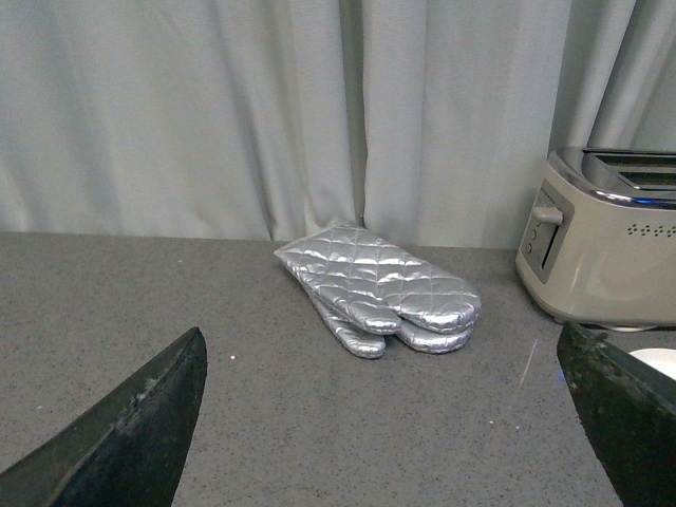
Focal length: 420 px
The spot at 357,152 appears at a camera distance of 24.6 inches.
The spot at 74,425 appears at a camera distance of 2.7 inches.
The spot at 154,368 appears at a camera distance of 3.2 inches.
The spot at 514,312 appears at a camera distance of 22.1 inches.
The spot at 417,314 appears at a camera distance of 19.3 inches.
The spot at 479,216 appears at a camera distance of 26.3 inches.
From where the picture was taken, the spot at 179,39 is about 21.2 inches away.
